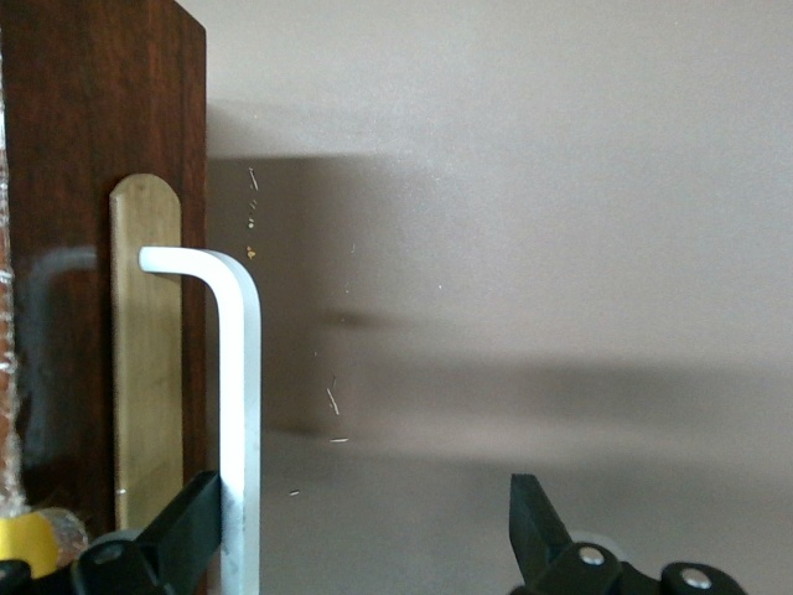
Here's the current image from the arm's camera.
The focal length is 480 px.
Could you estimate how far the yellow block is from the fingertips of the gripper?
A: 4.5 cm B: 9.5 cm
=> B
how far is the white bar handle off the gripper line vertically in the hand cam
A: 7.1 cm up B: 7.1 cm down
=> A
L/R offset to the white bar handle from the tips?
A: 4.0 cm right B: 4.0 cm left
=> B
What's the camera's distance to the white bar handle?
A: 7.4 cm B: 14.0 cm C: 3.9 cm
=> B
